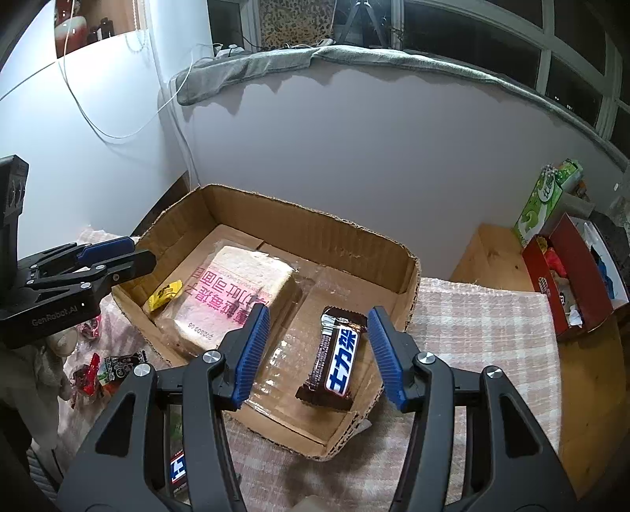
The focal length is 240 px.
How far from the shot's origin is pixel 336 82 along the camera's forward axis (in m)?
0.450

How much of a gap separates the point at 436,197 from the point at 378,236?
52.1cm

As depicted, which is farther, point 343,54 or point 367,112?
point 367,112

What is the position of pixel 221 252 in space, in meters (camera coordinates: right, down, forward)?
(-0.090, 0.003, 0.219)

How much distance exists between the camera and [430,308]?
214 millimetres

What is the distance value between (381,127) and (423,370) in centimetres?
55.9

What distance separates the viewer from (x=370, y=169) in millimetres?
599

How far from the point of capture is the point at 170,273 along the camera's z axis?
25.3cm

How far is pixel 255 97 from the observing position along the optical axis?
50.5 centimetres

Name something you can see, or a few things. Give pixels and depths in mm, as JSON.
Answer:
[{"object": "checked counter", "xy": [484, 315], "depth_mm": 199}, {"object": "cardboard box", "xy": [315, 229], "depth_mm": 228}]

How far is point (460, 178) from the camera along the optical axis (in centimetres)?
54.6

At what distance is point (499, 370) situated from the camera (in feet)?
0.200

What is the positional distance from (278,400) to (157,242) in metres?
0.207

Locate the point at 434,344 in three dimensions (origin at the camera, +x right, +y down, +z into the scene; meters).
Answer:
(0.107, 0.087, 0.189)

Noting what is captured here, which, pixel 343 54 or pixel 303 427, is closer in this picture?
pixel 303 427

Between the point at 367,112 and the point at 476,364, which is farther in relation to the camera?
the point at 367,112

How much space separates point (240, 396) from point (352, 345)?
0.394ft

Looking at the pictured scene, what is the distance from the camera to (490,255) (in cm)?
55.7
